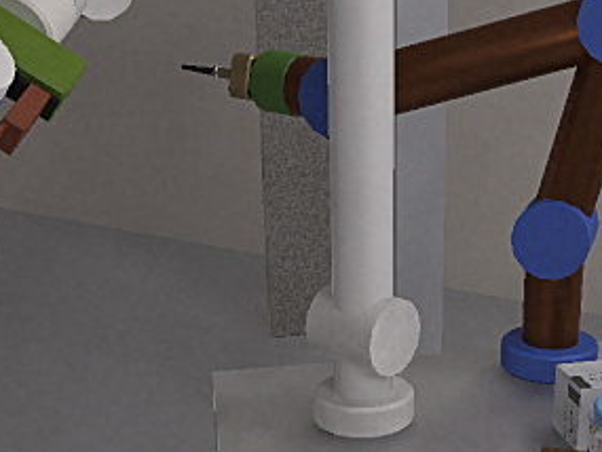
Not the pixel distance, the real one: how far is point (558, 425) from point (43, 417)? In meters, please. A rough figure will do.
That's roughly 2.06 metres.
What's the distance from my viewpoint to point (438, 5)? In meters, please. A rough figure will do.
Estimated at 2.06 metres.
Estimate the extra distance from the camera to point (43, 417) compared with point (421, 49). In meters, please. A rough figure will do.
Roughly 1.72 metres farther from the camera.
Checking: how far is point (408, 417) from my camera right now? In meters, please. A rough figure will do.
It's 1.04 metres away.
Work out how far point (558, 425) is from the camera's viewpoint. In meters, please. A rough figure will do.
Looks like 1.01 metres.
